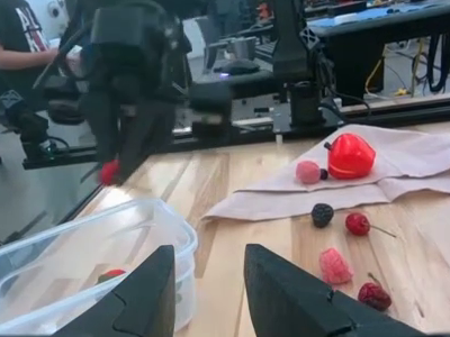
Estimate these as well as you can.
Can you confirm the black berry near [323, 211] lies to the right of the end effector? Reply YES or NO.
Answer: YES.
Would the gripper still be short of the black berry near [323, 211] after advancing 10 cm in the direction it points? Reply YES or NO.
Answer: YES.
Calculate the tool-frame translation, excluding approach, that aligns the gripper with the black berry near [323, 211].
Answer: Right 15.6 cm, down 10.7 cm.
